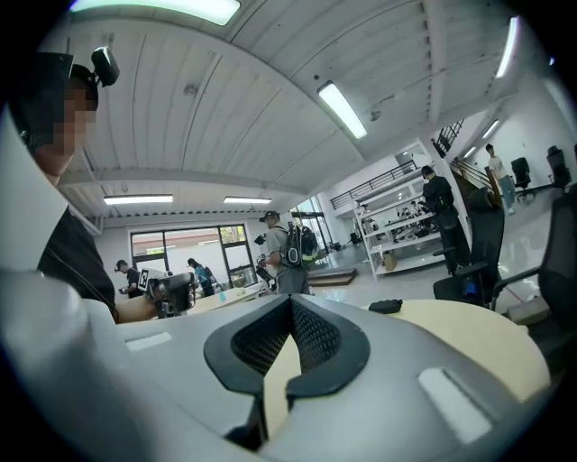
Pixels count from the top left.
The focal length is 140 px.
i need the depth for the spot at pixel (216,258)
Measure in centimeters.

394.2 cm.

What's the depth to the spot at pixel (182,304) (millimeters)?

279 mm.

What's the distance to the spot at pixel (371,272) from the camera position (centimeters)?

314.6 cm.

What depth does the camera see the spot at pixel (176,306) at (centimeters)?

26.9 cm.

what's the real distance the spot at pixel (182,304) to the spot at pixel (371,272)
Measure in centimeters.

386.9 cm.

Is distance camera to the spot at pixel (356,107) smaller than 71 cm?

No.

